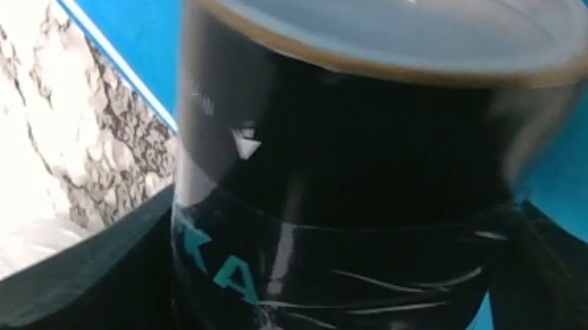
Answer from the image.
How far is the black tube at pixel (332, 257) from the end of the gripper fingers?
5.6 centimetres in a straight line.
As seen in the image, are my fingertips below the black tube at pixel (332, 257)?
No.
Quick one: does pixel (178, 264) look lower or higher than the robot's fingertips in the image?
Pixel (178, 264) is lower in the image.
